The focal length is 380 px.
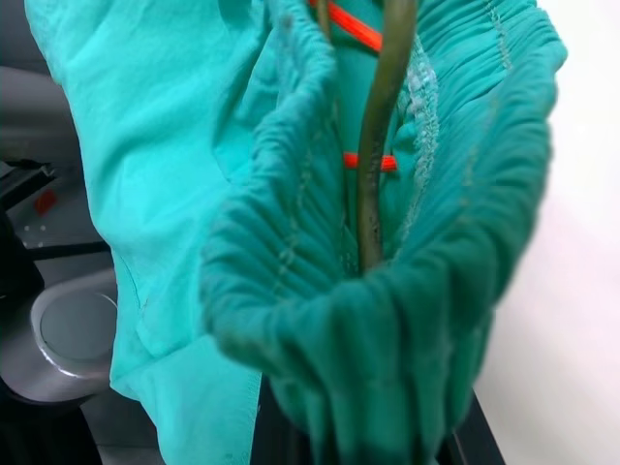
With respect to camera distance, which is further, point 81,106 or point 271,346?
point 81,106

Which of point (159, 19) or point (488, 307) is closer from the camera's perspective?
point (488, 307)

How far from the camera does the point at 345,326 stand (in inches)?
2.43

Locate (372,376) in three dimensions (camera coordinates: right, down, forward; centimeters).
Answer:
(1.1, 2.4, 6.3)

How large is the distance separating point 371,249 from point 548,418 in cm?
16.8

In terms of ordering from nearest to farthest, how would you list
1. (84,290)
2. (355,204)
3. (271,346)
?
(271,346)
(355,204)
(84,290)

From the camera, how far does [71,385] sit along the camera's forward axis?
0.295 meters

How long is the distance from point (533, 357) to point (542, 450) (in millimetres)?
46

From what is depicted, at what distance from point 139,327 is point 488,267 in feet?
0.413

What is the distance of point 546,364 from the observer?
0.628 ft

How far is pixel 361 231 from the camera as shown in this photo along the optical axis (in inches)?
3.74

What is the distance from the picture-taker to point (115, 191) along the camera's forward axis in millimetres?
148

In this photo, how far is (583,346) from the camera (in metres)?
0.192

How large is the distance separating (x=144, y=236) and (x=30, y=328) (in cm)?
23.3

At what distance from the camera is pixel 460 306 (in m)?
0.069

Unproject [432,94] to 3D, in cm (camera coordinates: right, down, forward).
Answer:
(3.3, -3.6, 9.9)

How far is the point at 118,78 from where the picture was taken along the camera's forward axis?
0.487 ft
